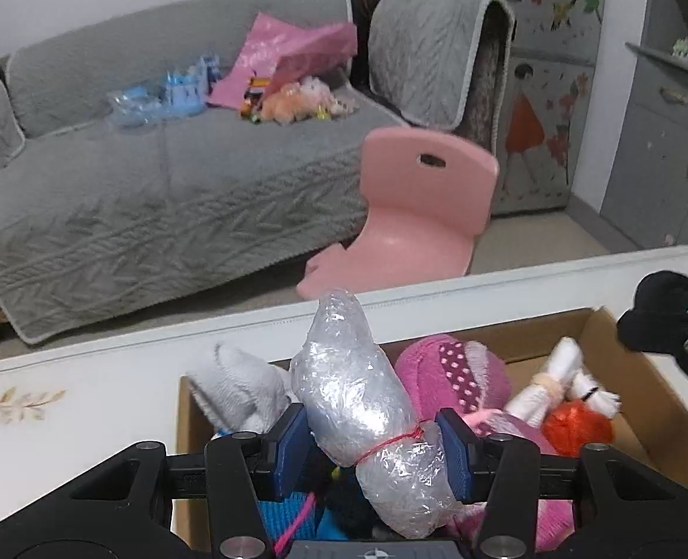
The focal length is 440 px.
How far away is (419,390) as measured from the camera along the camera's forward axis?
0.246 m

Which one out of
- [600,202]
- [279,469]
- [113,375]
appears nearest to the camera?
[279,469]

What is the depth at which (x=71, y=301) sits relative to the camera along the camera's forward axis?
3.146ft

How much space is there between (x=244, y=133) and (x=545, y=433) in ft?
3.107

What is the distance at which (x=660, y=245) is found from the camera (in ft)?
3.563

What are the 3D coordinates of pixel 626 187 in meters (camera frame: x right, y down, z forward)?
(0.884, -0.311, 1.181)

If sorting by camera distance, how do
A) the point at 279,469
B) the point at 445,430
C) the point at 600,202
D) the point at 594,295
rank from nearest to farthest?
the point at 279,469 < the point at 445,430 < the point at 594,295 < the point at 600,202

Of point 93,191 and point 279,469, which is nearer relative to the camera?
point 279,469

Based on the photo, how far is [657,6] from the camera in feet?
2.843

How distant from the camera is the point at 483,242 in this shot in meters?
1.325

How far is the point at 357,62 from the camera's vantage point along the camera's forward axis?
4.382 feet

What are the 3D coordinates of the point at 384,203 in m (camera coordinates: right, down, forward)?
(0.079, -0.151, 0.872)

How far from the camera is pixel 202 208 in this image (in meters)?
0.932

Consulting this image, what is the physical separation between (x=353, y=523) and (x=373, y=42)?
51.31 inches

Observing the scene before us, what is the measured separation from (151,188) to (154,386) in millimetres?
684

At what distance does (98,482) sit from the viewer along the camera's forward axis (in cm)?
7.5

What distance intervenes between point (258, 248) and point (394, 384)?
91.5 centimetres

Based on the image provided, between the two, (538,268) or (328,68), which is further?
(328,68)

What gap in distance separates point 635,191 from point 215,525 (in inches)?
57.34

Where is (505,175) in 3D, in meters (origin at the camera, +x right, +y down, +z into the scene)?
(0.514, -0.344, 1.340)

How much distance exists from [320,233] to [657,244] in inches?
39.20

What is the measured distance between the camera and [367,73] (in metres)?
1.317

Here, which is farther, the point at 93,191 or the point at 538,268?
the point at 93,191
